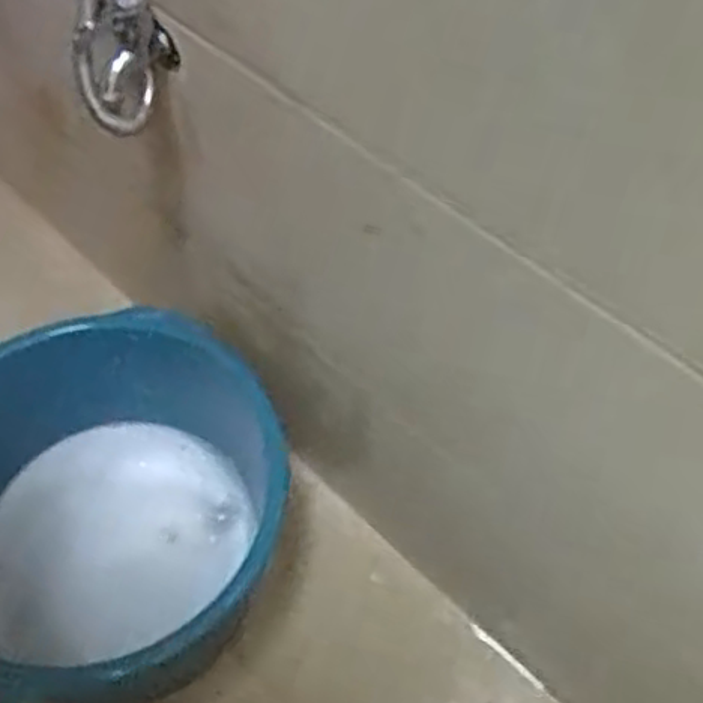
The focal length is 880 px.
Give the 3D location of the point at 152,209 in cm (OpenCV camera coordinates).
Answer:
(-20.1, -14.3, 87.0)

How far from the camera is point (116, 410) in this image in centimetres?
99.2

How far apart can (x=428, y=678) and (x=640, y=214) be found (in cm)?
65.0

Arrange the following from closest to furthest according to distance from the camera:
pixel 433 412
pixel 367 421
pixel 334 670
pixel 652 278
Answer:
pixel 652 278, pixel 433 412, pixel 367 421, pixel 334 670

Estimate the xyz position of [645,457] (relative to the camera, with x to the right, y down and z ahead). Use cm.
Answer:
(20.1, 7.1, 62.7)

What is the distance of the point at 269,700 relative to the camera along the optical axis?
3.122ft

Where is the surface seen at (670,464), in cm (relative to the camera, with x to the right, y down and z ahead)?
(21.3, 7.4, 61.4)

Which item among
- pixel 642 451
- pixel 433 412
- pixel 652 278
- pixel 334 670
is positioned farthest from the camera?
pixel 334 670

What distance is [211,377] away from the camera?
948 mm

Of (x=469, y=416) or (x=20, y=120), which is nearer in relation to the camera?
(x=469, y=416)

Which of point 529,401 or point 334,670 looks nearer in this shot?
point 529,401

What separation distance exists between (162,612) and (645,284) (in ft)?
2.157

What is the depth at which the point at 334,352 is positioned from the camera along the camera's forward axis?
819 millimetres

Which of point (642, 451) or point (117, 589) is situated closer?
point (642, 451)

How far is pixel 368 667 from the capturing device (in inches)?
37.89

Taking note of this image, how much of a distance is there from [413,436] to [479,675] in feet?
0.948

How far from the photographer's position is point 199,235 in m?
0.829

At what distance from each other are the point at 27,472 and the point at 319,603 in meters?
0.353

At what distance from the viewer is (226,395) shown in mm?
956

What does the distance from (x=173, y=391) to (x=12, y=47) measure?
411 millimetres

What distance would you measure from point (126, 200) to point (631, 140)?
0.608m

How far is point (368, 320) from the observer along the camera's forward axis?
0.732 metres

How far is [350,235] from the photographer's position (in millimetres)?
629
